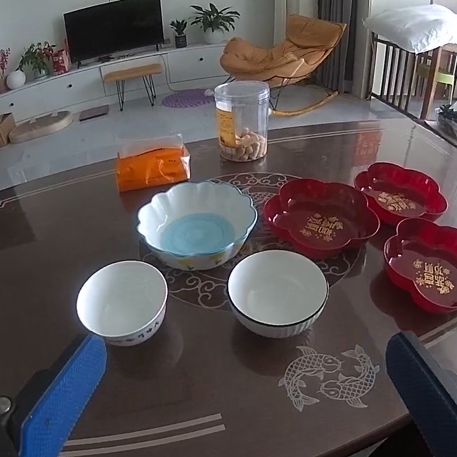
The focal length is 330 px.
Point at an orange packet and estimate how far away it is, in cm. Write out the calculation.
Pixel: (153, 170)
Edges: (149, 137), (154, 187)
Apparent size = √((154 − 149)² + (187 − 137)²) = 50 px
Physical size ≈ 9.8 cm
Distance = focal length × physical size ÷ apparent size = 330 × 9.8 ÷ 50 = 64.7 cm
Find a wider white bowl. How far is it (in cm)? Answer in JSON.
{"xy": [277, 293], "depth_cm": 39.6}
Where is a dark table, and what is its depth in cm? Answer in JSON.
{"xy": [186, 385], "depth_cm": 33.6}
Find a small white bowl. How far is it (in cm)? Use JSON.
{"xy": [122, 302], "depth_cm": 39.3}
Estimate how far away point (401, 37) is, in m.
1.573
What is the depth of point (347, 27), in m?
2.219
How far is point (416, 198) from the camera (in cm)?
58.4
